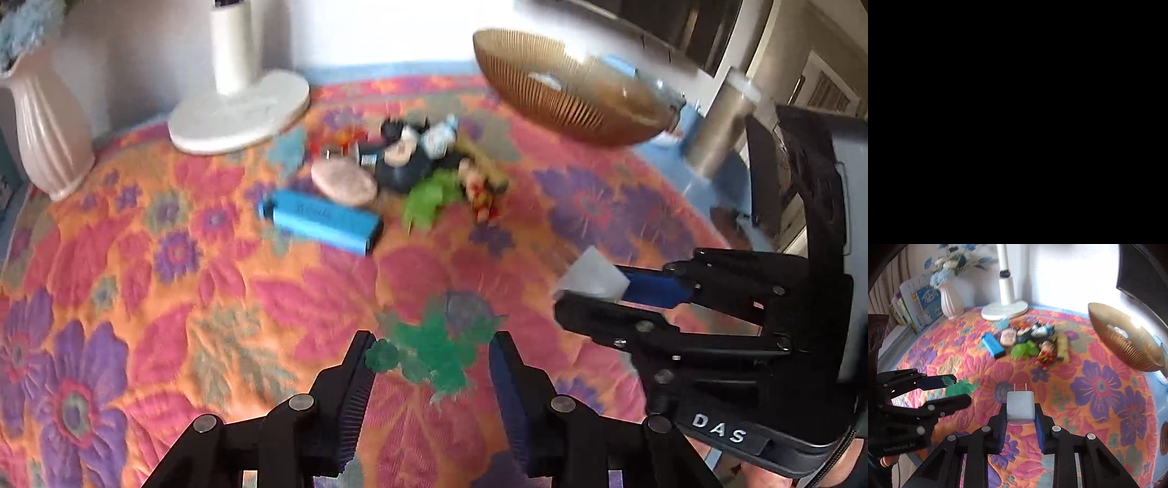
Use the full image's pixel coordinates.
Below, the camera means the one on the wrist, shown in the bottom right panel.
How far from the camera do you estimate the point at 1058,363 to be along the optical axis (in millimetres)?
194

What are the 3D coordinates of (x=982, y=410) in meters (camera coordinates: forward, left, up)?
(0.150, 0.050, -0.047)

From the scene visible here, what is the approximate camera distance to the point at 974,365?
0.201 m

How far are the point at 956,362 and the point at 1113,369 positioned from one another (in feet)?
1.052

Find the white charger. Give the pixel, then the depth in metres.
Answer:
(1020, 405), 0.100 metres

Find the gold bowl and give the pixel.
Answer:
(1130, 349)

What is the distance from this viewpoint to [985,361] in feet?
0.675

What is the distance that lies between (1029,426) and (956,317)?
1.466 ft

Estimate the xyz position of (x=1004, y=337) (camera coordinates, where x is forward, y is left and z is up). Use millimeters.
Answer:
(231, 32, 82)

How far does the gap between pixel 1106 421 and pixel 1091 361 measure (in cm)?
11.9

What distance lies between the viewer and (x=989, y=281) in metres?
0.343

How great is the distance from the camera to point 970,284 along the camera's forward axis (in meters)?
0.362

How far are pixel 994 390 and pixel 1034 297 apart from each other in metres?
0.404

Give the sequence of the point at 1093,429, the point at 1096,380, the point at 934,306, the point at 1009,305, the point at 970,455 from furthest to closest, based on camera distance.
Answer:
the point at 934,306, the point at 1009,305, the point at 1096,380, the point at 1093,429, the point at 970,455

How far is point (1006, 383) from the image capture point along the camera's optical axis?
0.175 m

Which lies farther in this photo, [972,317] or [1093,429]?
[972,317]

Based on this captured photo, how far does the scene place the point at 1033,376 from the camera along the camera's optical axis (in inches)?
7.10

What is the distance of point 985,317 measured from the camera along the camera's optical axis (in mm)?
309

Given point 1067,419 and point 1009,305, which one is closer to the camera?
point 1067,419
